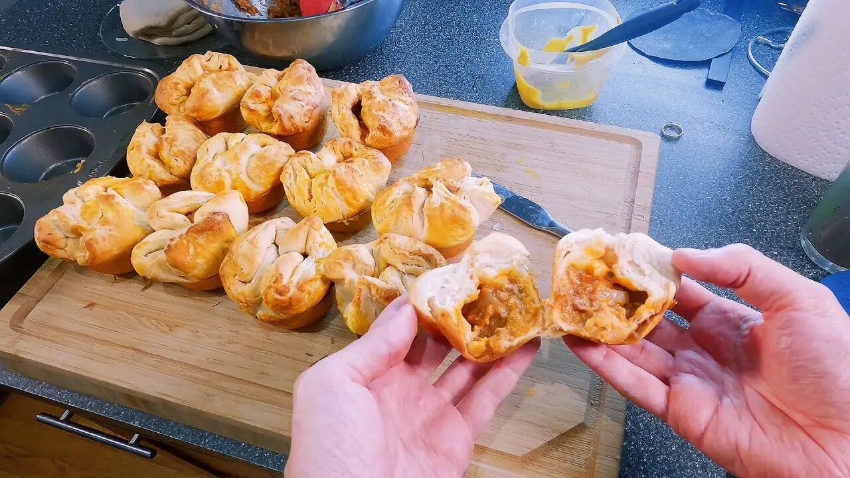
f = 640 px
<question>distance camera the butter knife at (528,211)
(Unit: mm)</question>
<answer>The depth is 406 millimetres.</answer>
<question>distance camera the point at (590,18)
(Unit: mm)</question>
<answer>The depth is 501 millimetres.</answer>
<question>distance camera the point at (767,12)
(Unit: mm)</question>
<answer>The depth is 561 millimetres.</answer>
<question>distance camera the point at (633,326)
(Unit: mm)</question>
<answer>The depth is 286 millimetres.</answer>
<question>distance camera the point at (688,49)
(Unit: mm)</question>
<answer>The depth is 532 millimetres.</answer>
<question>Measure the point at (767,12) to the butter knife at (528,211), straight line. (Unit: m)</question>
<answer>Looks like 0.335 metres.</answer>
